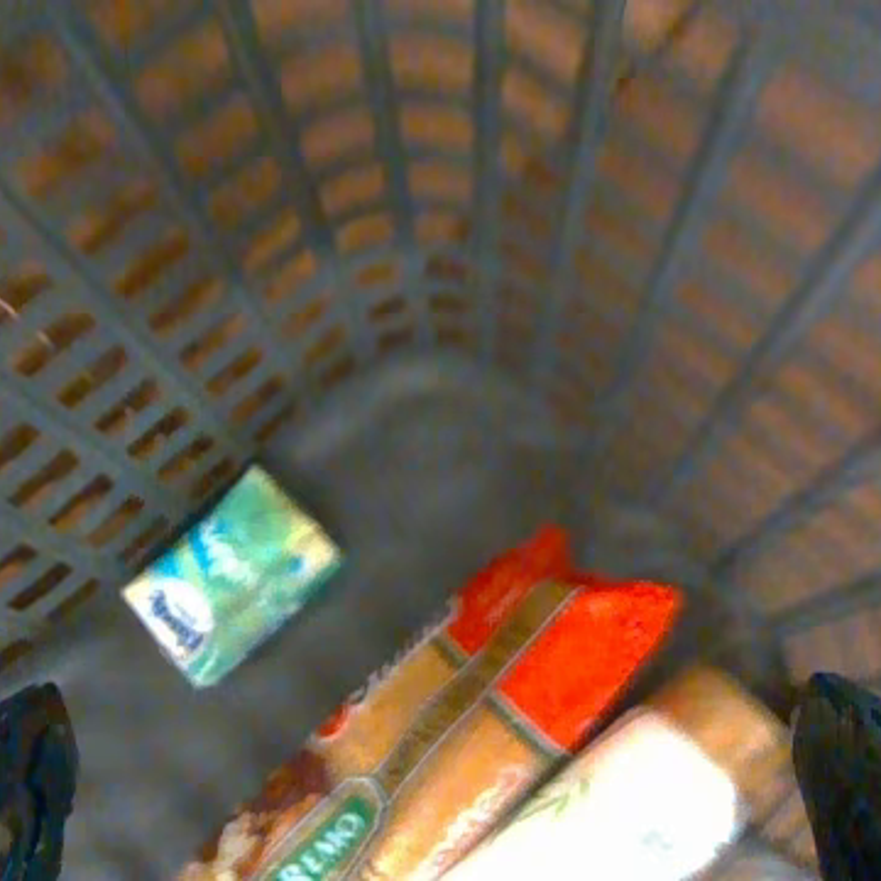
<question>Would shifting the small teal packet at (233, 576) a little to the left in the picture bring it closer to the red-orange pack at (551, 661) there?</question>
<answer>no</answer>
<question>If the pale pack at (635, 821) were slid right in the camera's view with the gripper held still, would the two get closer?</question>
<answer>no</answer>
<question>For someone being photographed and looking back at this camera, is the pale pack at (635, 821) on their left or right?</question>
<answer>left</answer>
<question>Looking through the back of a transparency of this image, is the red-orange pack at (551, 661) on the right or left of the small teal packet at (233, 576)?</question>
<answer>left</answer>
